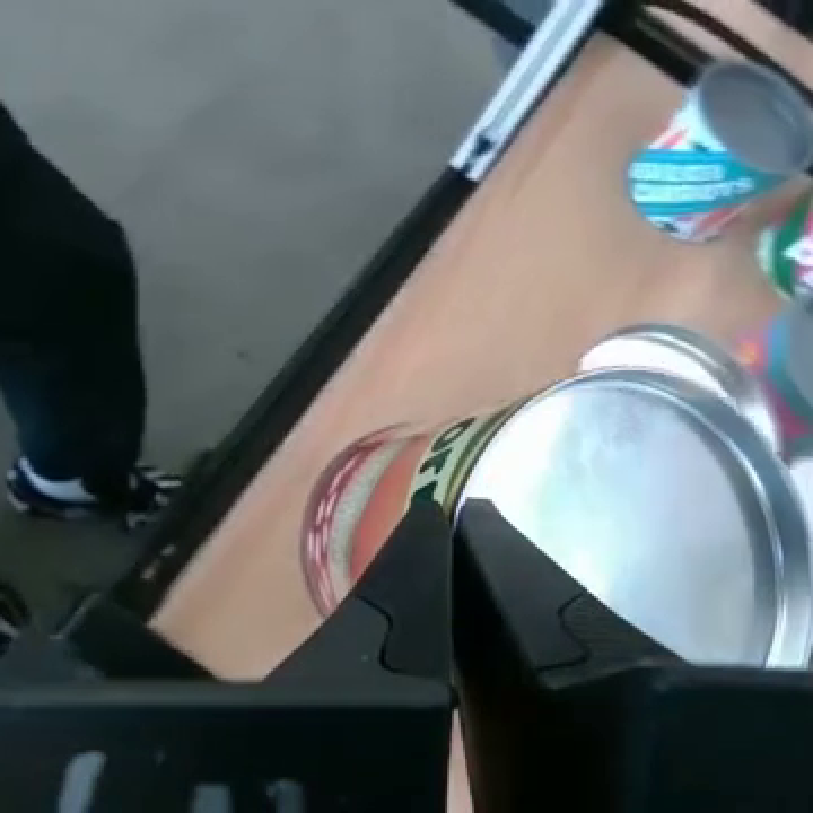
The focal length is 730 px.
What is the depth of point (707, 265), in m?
0.366
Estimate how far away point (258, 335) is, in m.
1.172
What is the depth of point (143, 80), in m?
1.278
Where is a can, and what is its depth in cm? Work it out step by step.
Position in the image: (735, 145)
Opposite edges: (666, 232), (785, 81)
Span in pixels = sqrt((785 - 666)^2 + (232 - 81)^2) = 192 px
True span: about 8.8 cm
Depth = focal length * true span / span in pixels = 730 * 8.8 / 192 = 33.5 cm
